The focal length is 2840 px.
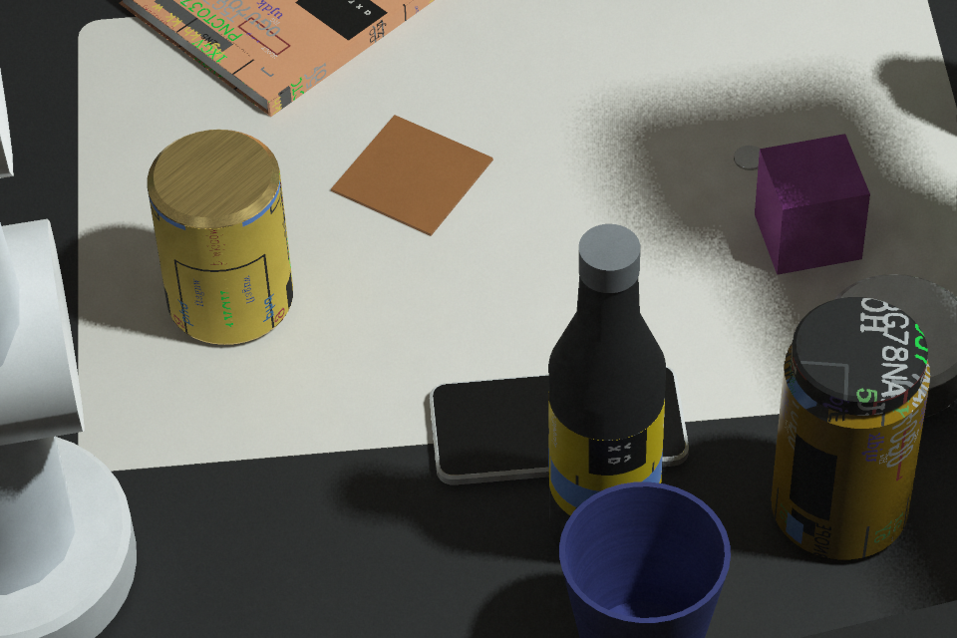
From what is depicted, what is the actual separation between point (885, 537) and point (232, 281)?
388 mm

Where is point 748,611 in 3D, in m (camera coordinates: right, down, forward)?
(0.144, 0.156, 1.518)

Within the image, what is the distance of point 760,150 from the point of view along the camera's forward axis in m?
1.65

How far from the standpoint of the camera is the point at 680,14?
1805 millimetres

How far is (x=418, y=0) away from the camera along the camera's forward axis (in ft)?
5.92

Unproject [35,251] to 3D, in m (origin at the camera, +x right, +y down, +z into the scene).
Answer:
(-0.212, -0.032, 1.363)

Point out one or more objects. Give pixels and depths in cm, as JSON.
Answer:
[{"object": "block", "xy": [811, 203], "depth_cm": 162.4}, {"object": "coin", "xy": [747, 158], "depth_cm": 172.2}]

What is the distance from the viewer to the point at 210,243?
156.8 cm

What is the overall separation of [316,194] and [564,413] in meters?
0.33

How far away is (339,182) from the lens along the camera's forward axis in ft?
5.63

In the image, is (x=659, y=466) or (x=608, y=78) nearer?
(x=659, y=466)

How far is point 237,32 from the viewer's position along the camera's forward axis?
5.851 ft

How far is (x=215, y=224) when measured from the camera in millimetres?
1558

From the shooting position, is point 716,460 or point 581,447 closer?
point 581,447

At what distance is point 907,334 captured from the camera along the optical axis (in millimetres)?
1453

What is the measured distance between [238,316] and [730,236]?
0.975 feet

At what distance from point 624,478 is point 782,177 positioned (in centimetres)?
25.0

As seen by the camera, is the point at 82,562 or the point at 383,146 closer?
the point at 82,562
